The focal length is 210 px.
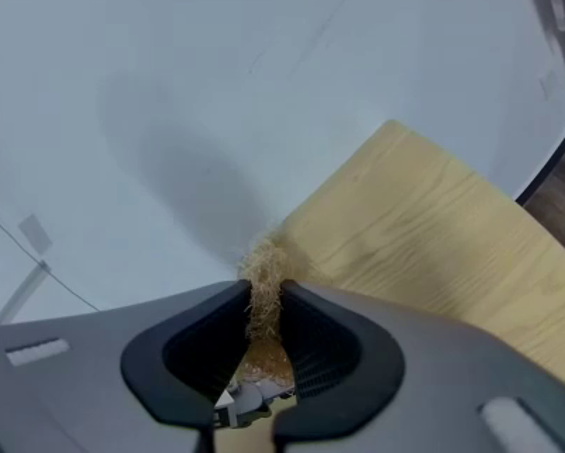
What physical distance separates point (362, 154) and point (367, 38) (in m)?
0.251

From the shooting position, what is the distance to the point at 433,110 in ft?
1.311

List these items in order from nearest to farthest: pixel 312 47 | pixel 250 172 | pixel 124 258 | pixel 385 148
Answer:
pixel 312 47 < pixel 385 148 < pixel 250 172 < pixel 124 258

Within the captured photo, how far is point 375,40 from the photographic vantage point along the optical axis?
30.2 cm

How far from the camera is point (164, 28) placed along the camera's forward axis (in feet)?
0.883

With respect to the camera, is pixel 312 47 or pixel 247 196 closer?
pixel 312 47

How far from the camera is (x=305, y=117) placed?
42.2 cm

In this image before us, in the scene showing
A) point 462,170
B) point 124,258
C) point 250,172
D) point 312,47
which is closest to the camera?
point 462,170

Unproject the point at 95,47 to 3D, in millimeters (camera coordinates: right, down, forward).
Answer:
(-436, -388, 266)

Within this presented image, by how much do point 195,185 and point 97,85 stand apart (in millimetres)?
368

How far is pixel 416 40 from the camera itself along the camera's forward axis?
0.963ft

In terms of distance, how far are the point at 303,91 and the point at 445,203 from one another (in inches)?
13.13

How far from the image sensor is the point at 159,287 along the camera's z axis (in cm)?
87.3

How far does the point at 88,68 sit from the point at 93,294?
1089 mm

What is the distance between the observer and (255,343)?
0.367ft

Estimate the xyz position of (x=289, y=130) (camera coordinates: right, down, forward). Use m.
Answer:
(0.018, -0.213, 0.442)

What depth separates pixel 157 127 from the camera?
1.375ft

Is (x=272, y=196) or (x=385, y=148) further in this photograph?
(x=272, y=196)

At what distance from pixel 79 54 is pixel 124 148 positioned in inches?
10.98

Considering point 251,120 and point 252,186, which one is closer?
point 251,120

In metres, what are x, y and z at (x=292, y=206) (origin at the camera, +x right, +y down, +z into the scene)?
(0.028, -0.054, 0.593)

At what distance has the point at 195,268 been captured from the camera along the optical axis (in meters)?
0.779

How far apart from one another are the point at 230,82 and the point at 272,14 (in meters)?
0.162
